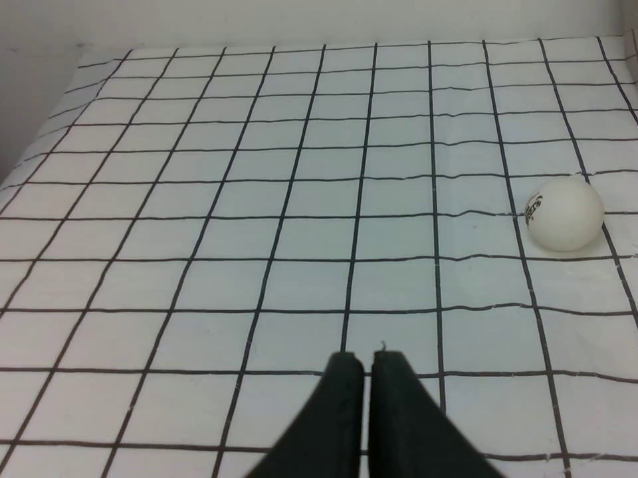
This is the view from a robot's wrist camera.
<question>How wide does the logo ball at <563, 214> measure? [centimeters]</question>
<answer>~4.0 centimeters</answer>
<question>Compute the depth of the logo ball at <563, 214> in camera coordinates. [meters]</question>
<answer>~0.313 meters</answer>
